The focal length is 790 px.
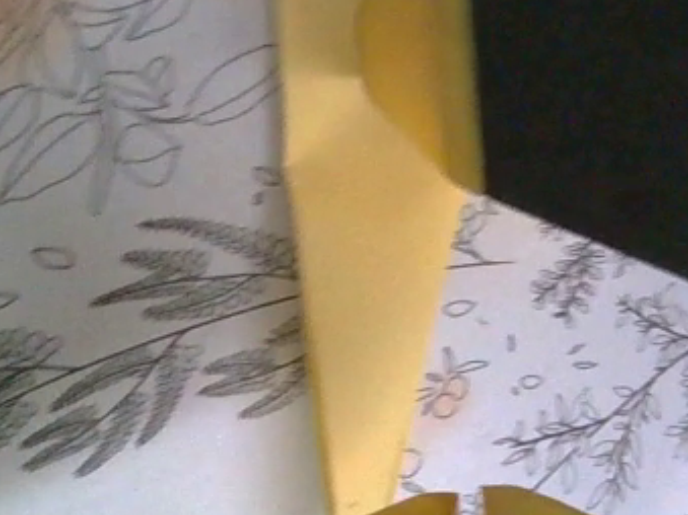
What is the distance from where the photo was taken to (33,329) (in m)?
0.124

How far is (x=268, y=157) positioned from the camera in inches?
5.31

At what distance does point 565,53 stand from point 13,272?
8.4 centimetres

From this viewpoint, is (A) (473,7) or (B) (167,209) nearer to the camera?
(A) (473,7)

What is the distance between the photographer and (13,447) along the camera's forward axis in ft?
0.407

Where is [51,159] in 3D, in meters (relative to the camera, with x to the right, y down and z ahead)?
(-0.042, -0.015, 0.123)

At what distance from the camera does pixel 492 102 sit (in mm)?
97

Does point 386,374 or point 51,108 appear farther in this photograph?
point 386,374

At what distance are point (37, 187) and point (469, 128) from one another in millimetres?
65

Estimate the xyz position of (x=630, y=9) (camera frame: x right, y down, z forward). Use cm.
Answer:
(3.2, -2.8, 8.4)

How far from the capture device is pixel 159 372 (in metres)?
0.131

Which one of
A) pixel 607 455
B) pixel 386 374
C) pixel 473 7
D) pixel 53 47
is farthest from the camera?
pixel 607 455

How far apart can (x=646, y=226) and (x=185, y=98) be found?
0.075m

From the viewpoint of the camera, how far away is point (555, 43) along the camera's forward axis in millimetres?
90

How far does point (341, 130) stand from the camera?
0.138 metres

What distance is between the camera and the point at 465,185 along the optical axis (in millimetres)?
104

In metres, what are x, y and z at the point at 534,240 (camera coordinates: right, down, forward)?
(0.039, -0.003, 0.156)

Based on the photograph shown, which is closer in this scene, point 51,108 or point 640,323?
point 51,108

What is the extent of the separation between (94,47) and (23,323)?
0.042m

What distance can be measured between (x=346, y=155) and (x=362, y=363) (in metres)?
0.037

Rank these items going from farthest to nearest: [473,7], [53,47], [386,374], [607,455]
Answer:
1. [607,455]
2. [386,374]
3. [53,47]
4. [473,7]

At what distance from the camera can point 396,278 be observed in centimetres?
14.4

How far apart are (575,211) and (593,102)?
14 millimetres
